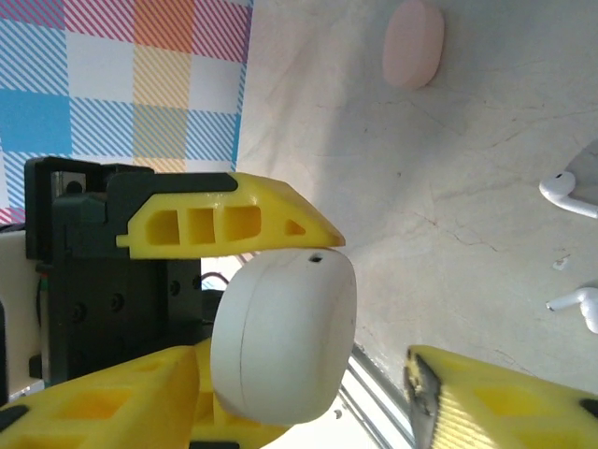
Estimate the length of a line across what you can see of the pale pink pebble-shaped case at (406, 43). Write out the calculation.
Actual size ≈ 4.2 cm
Endpoints: (385, 40), (441, 48)
Apparent size = √((441 - 385)² + (48 - 40)²) = 57 px
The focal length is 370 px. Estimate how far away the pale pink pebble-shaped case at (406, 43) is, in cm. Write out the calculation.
Distance = focal length × actual size / apparent size = 370 × 4.2 / 57 = 27.3 cm
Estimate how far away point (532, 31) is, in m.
0.212
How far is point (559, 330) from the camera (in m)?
0.206
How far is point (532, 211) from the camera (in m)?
0.216
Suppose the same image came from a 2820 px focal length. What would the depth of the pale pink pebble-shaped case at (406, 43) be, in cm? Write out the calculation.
Distance = focal length × actual size / apparent size = 2820 × 4.2 / 57 = 207.8 cm
